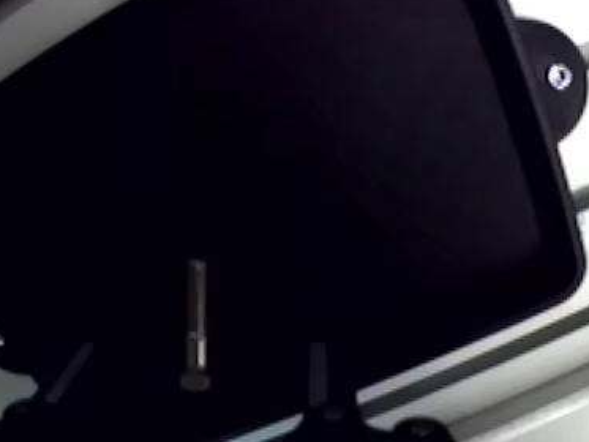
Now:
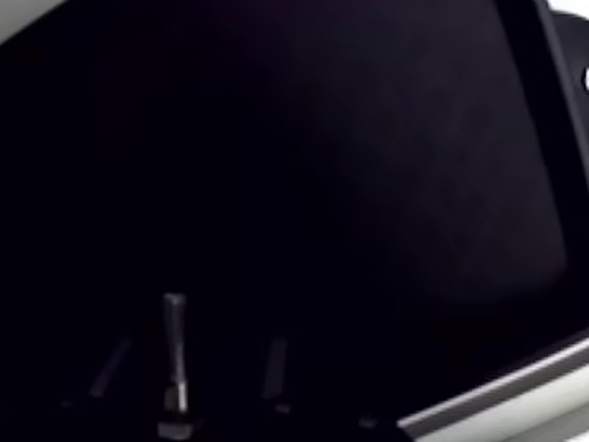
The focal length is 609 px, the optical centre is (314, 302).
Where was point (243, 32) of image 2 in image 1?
[259, 39]
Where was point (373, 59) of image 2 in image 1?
[366, 61]
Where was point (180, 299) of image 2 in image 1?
[202, 264]
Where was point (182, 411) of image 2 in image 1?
[201, 367]
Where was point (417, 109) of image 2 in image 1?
[404, 103]
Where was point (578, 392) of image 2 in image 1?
[558, 359]
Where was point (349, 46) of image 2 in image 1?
[347, 51]
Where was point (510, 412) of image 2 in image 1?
[495, 379]
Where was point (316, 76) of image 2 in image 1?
[319, 76]
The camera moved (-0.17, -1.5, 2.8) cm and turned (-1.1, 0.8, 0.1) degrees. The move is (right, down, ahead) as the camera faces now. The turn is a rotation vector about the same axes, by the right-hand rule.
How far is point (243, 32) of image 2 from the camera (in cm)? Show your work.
Match in image 1: (259, 39)
Lens distortion: too large to triangulate
Depth ≈ 13.9 cm
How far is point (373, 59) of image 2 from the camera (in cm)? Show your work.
Match in image 1: (366, 61)
Lens distortion: too large to triangulate
Depth ≈ 14.5 cm
